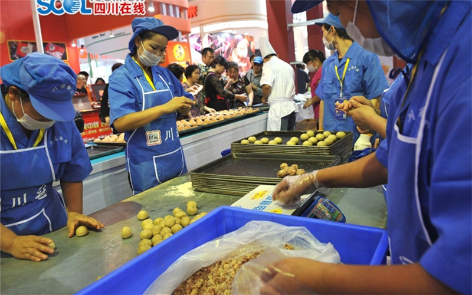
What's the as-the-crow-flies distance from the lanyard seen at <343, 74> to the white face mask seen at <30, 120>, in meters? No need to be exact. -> 1.9 meters
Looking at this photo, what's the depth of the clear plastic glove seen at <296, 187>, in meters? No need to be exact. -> 1.5 meters
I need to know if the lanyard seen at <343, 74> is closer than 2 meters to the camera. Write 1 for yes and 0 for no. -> 0
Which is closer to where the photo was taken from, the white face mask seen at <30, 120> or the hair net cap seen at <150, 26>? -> the white face mask
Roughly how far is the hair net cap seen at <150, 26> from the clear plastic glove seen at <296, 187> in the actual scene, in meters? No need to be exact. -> 1.2 meters
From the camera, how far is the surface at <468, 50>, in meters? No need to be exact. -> 0.9 meters
